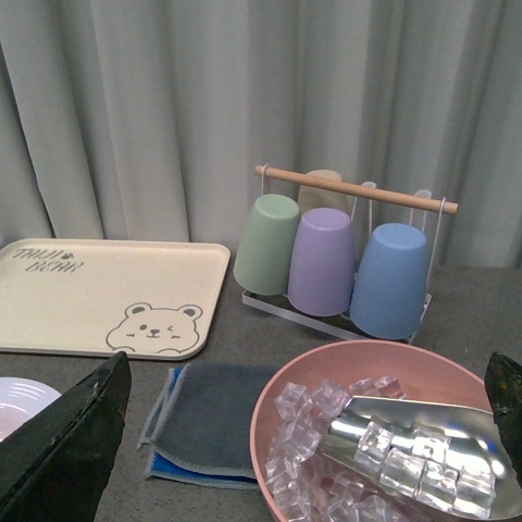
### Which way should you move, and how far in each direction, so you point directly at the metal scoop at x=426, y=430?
right 11 centimetres, down 19 centimetres

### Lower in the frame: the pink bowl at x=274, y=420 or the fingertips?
the pink bowl at x=274, y=420

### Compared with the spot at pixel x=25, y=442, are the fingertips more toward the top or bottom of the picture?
top

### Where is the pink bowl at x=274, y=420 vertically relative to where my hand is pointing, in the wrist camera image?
down 20 centimetres

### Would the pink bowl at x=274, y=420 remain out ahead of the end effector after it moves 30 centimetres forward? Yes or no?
no

